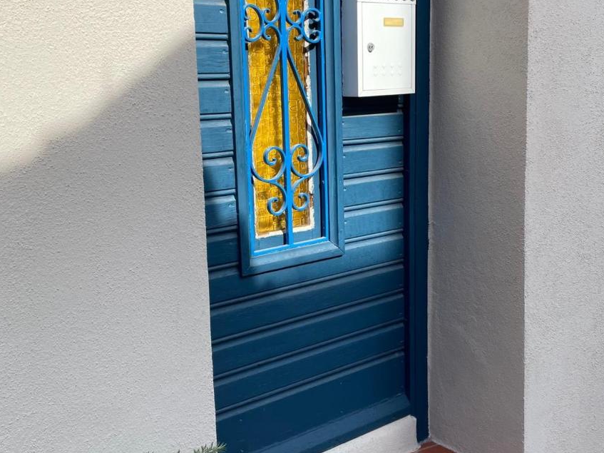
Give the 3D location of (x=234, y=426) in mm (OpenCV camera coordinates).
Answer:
(-261, 769, 3059)

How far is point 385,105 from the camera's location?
3.36 m

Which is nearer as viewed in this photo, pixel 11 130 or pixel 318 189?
pixel 11 130

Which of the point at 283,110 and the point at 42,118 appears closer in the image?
the point at 42,118

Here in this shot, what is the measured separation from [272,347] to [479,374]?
1004 millimetres

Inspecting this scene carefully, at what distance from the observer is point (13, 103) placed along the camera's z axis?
212 cm

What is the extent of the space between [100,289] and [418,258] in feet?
5.38

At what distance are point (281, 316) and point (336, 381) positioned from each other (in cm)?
45

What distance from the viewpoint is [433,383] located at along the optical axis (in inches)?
146

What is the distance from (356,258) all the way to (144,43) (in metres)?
1.41

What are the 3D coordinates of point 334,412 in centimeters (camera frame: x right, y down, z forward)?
(14, 80, 339)

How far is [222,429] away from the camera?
3021 mm

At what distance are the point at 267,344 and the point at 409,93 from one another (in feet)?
3.97

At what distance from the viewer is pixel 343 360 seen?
11.1ft

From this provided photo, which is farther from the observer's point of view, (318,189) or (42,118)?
(318,189)

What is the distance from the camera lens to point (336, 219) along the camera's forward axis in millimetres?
3223

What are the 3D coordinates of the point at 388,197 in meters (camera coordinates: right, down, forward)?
(0.37, -0.13, 3.41)

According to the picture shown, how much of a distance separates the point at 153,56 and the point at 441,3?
1.54 m

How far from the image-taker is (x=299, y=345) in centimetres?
322

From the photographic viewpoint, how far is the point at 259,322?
3.07 meters

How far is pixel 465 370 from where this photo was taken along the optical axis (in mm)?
3574
